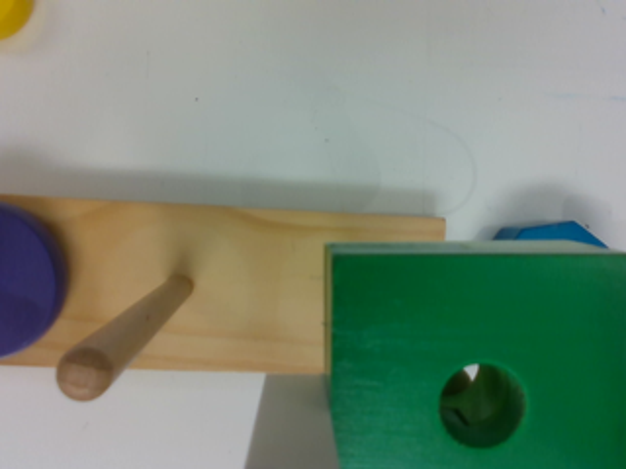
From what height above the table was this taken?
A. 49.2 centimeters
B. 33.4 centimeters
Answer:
B
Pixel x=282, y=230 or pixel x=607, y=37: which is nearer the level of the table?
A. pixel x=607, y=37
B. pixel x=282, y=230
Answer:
A
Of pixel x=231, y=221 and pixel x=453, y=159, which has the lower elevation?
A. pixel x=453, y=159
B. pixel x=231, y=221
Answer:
A
